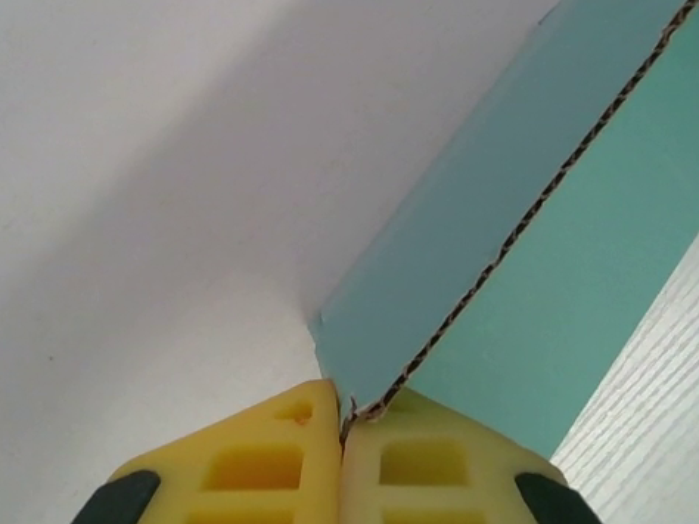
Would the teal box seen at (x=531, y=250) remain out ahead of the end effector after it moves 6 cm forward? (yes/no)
yes
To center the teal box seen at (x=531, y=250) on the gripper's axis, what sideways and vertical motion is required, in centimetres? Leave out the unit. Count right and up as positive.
[+6.9, -4.0]
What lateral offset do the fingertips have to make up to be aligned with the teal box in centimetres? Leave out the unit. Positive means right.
+6.9
